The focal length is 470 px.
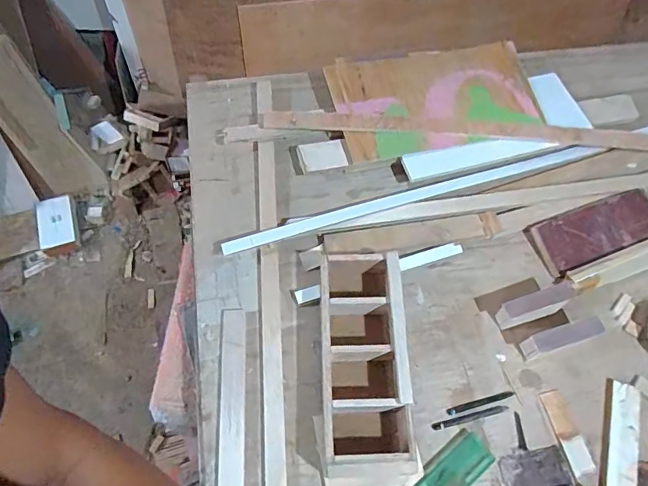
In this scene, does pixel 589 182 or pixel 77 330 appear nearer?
pixel 589 182

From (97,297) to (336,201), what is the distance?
1.065 m

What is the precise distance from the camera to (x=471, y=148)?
829mm

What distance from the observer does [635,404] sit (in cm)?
68.0

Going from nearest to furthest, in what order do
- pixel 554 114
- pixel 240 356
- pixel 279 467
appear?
1. pixel 279 467
2. pixel 240 356
3. pixel 554 114

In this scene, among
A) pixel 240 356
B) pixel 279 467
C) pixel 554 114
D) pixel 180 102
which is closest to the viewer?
pixel 279 467

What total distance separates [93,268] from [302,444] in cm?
119.7

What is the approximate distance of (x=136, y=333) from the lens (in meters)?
1.477

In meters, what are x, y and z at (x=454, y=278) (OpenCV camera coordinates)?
(0.210, 0.058, 0.764)

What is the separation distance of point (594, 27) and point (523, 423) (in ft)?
4.579

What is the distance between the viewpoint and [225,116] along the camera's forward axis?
2.963ft

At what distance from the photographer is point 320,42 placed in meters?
1.412

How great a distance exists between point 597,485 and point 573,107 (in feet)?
2.087

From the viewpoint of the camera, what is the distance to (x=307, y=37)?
4.557 ft

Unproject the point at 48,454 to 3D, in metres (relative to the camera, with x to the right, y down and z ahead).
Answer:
(-0.194, 0.148, 0.332)

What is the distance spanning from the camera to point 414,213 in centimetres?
78.4

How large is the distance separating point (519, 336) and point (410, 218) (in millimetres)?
248

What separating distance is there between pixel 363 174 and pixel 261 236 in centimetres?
21.5

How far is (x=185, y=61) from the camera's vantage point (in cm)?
143.5

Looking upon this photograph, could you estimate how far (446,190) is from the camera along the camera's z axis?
2.647 ft

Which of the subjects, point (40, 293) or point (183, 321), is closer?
point (183, 321)

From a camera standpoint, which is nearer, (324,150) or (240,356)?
(240,356)

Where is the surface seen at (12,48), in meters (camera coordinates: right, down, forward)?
(-0.947, -0.589, 1.435)
